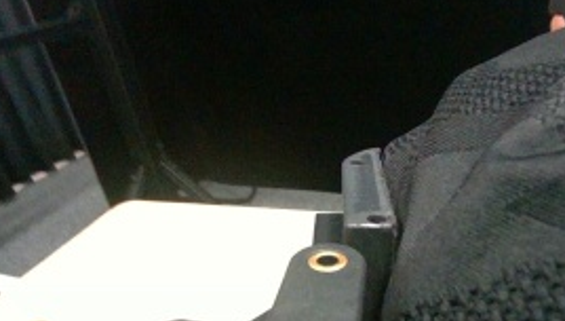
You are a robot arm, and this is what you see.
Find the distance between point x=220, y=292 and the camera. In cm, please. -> 47.0 centimeters.
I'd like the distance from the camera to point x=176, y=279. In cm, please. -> 50.2 centimeters.
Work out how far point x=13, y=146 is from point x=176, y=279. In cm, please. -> 212.7 centimeters.
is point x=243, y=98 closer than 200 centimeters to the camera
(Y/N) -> Y.
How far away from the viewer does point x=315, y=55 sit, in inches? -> 39.6 inches.
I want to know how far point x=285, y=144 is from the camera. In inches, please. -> 46.8 inches.
